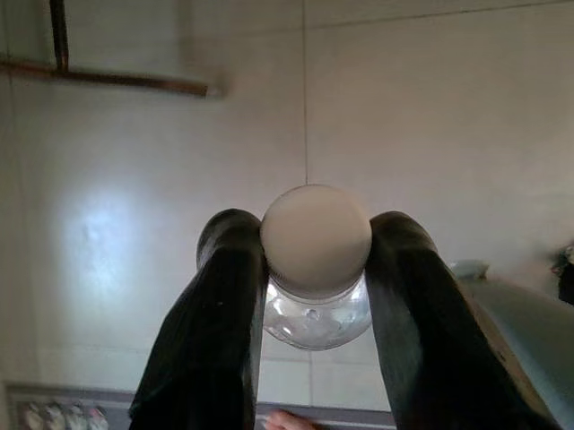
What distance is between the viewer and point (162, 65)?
2.339 feet

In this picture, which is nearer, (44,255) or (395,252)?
(395,252)

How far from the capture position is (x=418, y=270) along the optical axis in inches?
2.72

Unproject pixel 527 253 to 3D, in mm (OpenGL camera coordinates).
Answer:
(369, -58, -562)

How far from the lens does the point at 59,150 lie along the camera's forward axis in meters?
0.791

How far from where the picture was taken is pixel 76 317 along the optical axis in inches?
31.15

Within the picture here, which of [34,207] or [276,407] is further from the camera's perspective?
[34,207]

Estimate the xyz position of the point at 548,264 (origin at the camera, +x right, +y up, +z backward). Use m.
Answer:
(0.398, -0.075, -0.557)

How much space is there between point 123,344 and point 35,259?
11.10 inches

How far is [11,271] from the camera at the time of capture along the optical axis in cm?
82.1

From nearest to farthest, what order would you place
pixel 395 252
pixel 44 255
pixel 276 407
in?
pixel 395 252 → pixel 276 407 → pixel 44 255

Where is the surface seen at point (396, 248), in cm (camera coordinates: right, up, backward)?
(2.2, -0.7, -7.7)

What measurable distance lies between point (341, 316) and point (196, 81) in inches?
26.25

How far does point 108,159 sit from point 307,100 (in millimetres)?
443

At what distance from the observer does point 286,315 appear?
0.106m

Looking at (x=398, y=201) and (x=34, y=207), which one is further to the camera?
(x=34, y=207)

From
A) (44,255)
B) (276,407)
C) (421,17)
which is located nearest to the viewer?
(421,17)

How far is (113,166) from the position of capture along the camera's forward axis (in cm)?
75.4

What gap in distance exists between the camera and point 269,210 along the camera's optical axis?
0.091 metres

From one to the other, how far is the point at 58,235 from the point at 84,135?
22.6 centimetres

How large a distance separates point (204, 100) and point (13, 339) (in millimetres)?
715

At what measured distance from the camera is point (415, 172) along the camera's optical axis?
588 mm
